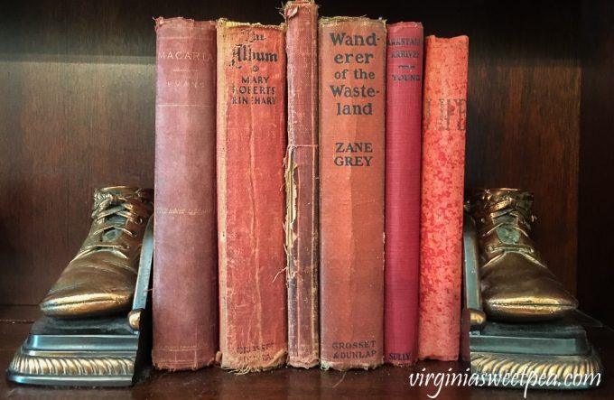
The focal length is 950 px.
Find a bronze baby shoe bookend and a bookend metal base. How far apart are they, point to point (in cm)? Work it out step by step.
Bronze baby shoe bookend: pixel (98, 303), depth ~ 52.1 cm
Bookend metal base: pixel (522, 341), depth ~ 51.8 cm
Difference across the image ~ 23.2 cm
Depth difference = 52.1 - 51.8 = 0.3 cm
Straight-line distance = sqrt(difference across the image**2 + depth difference**2) = sqrt(23.2**2 + 0.3**2) = 23.2 cm
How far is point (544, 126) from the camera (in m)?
0.665
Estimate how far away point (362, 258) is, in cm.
52.9
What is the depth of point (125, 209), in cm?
59.5
